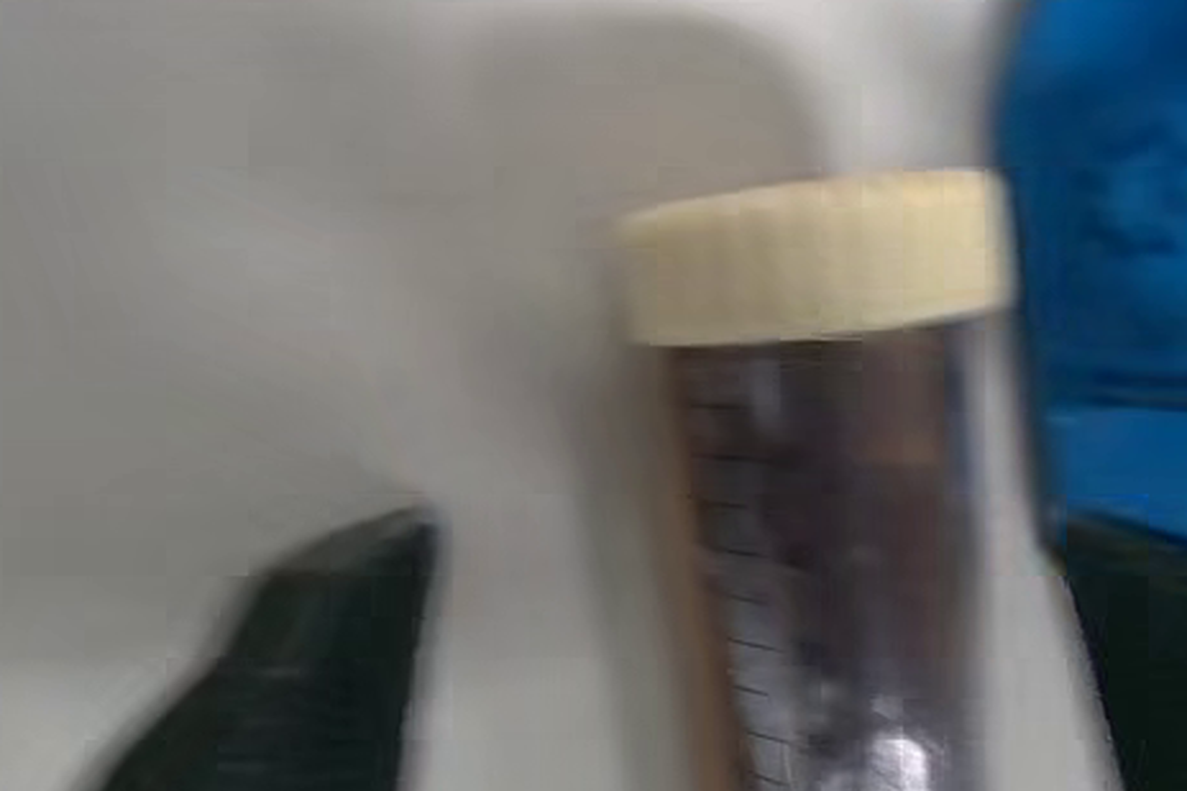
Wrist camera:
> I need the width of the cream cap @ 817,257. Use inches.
Approx. 0.5 in
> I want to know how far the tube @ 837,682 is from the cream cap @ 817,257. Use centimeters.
Approx. 3.9 cm
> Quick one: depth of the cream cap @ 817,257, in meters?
Approx. 0.085 m
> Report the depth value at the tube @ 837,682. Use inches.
Approx. 3.7 in
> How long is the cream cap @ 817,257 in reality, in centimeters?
Approx. 3.6 cm
